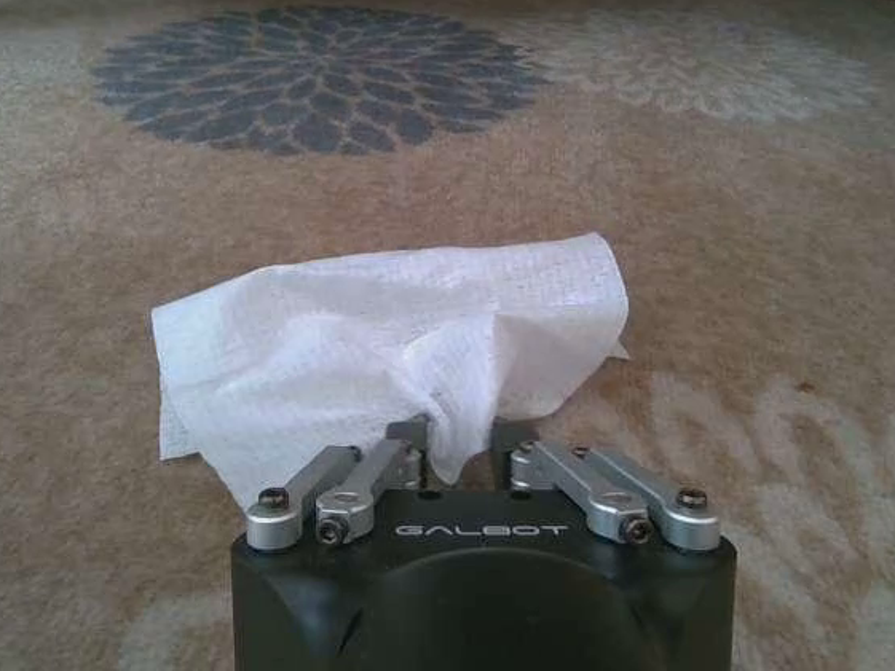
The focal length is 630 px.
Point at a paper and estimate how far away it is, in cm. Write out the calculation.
Location: (289, 361)
Opposite edges: (162, 397), (617, 342)
Size in the image = √((617 − 162)² + (397 − 342)²) = 458 px
Physical size ≈ 17.0 cm
Distance = focal length × physical size / size in the image = 630 × 17.0 / 458 = 23.4 cm
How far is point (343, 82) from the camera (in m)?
0.506
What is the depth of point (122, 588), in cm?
17.5
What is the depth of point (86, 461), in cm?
21.0
